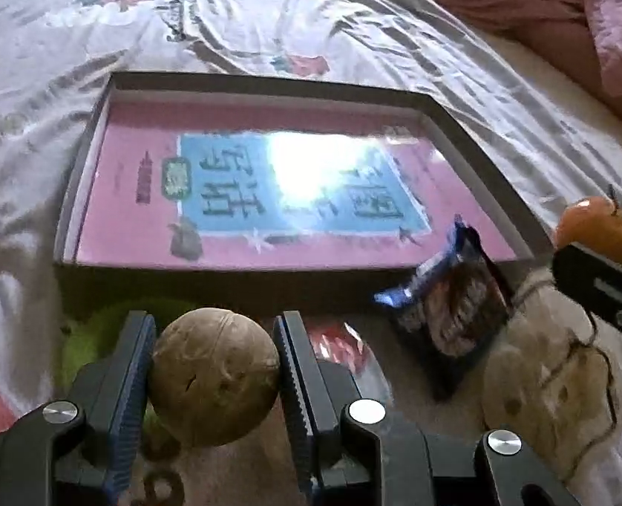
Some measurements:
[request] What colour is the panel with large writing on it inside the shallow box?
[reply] Light blue
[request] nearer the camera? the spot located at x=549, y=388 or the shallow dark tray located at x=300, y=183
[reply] the spot located at x=549, y=388
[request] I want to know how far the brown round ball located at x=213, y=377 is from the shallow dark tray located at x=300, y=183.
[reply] 23.8 cm
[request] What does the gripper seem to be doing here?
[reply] Gripping a round brown object
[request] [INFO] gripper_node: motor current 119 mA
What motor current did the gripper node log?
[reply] The gripper node logged a motor current of 119 mA.
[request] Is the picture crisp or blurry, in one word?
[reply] Blurry
